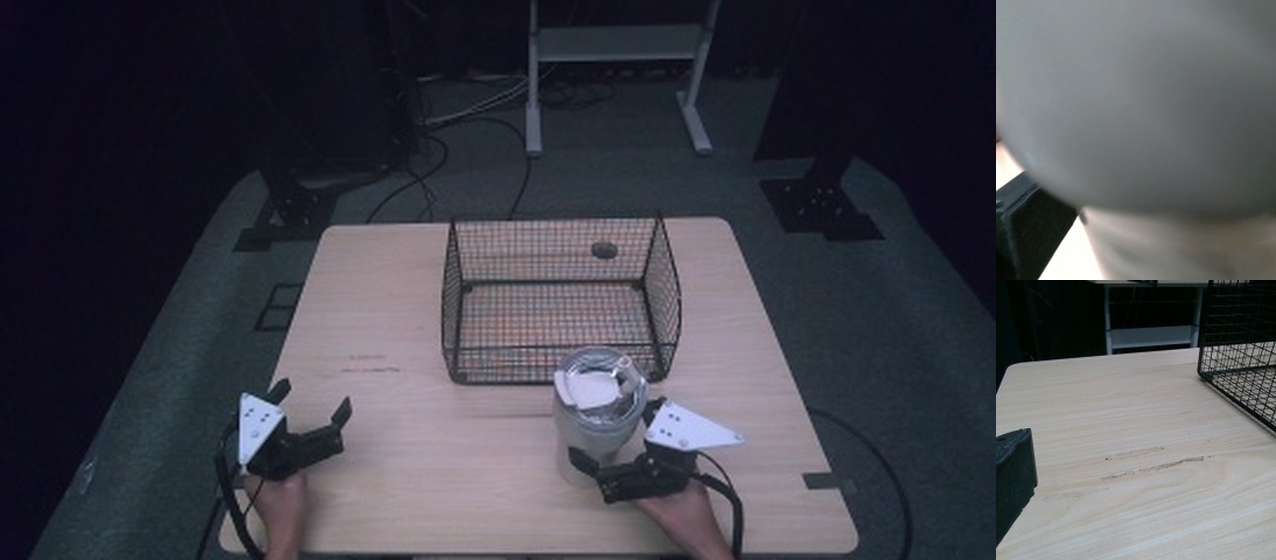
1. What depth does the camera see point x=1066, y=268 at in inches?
7.9 in
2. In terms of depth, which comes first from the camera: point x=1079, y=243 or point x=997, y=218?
point x=997, y=218
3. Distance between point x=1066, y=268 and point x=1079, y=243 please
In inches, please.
0.9 in
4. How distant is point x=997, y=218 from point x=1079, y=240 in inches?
6.8 in
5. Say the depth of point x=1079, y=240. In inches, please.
8.8 in
